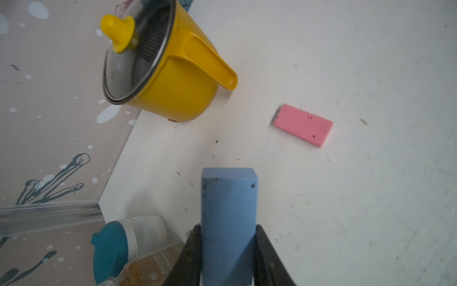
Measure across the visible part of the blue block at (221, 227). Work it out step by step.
Actual span ≈ 2.7 cm
Endpoints: (201, 227), (255, 227)
Span in the image = 255 − 201 = 54 px
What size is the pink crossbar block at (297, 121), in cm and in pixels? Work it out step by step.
Actual span ≈ 6.0 cm
Endpoints: (279, 112), (327, 135)
Span in the image = √((327 − 279)² + (135 − 112)²) = 53 px
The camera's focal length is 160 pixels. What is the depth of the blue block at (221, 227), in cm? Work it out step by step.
Depth = focal length × actual span / span in the image = 160 × 2.7 / 54 = 8.0 cm
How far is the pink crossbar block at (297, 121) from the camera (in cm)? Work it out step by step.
Depth = focal length × actual span / span in the image = 160 × 6.0 / 53 = 18.1 cm
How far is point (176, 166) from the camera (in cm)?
30.8
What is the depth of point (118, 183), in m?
0.41
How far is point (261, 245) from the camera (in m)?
0.07
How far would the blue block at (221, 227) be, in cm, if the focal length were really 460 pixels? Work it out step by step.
Depth = focal length × actual span / span in the image = 460 × 2.7 / 54 = 23.0 cm
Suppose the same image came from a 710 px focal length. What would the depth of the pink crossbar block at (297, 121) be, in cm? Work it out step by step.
Depth = focal length × actual span / span in the image = 710 × 6.0 / 53 = 80.4 cm
